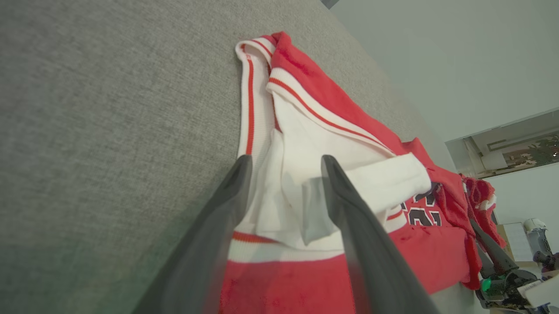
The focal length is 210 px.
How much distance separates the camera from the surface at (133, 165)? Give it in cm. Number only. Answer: 8.7
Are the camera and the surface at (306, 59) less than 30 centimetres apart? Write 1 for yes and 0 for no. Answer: 1
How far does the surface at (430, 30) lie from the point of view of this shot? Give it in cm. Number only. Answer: 62.6
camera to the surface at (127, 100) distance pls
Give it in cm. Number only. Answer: 9.2
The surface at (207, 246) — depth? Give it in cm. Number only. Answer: 6.3
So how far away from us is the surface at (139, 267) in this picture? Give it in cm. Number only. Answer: 8.0
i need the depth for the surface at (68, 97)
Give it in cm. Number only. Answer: 7.9
